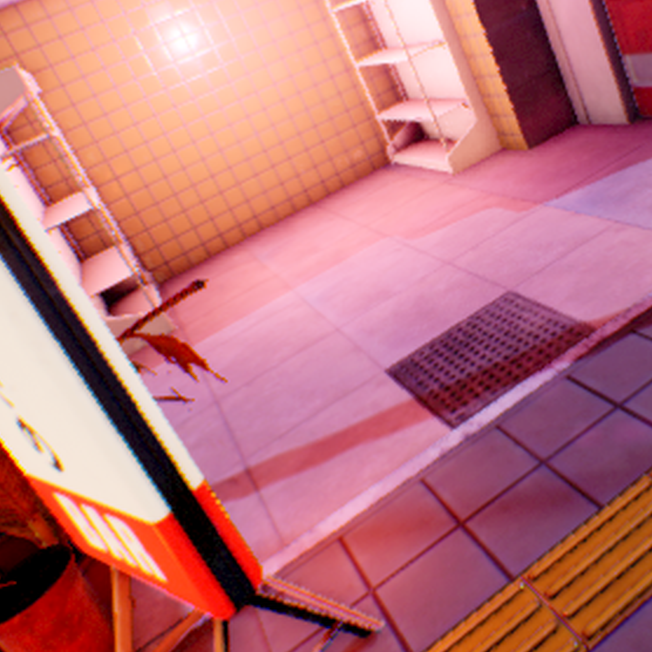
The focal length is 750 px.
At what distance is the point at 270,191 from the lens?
7.05 meters

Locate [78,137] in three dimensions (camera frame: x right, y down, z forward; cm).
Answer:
(-197, -160, 650)

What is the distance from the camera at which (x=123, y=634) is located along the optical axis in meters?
2.46

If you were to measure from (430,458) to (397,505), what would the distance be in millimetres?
233

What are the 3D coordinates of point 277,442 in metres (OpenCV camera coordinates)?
(-0.18, 0.50, 3.59)

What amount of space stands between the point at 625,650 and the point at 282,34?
6026 mm

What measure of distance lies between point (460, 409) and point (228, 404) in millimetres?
1508

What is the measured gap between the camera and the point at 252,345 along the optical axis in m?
4.74

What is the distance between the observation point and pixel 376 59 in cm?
638

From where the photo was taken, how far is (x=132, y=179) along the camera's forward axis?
6702mm

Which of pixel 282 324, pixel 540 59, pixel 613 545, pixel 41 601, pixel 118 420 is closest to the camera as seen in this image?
pixel 118 420

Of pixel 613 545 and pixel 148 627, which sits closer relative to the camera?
pixel 613 545

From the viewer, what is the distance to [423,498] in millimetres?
2737

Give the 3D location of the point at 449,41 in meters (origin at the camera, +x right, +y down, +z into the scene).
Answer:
(0.98, -2.27, 5.63)

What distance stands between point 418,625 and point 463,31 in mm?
4608

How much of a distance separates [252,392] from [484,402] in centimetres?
151

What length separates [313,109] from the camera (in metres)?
6.94

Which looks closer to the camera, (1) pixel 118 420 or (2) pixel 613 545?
(1) pixel 118 420

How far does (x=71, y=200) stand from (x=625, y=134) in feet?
14.0

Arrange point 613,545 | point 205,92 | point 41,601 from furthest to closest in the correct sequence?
point 205,92
point 41,601
point 613,545

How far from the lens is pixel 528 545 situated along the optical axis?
2300 millimetres

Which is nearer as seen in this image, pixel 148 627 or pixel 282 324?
pixel 148 627

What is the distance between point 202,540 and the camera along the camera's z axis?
6.05 feet
